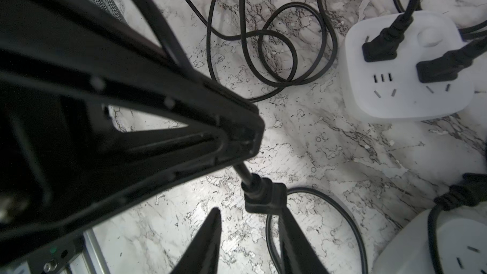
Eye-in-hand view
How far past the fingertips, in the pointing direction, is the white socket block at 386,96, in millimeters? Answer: 95
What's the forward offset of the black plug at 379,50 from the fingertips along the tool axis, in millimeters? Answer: 108
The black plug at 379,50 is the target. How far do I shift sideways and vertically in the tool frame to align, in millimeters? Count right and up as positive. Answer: [+115, +66]
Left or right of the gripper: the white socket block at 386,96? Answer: right
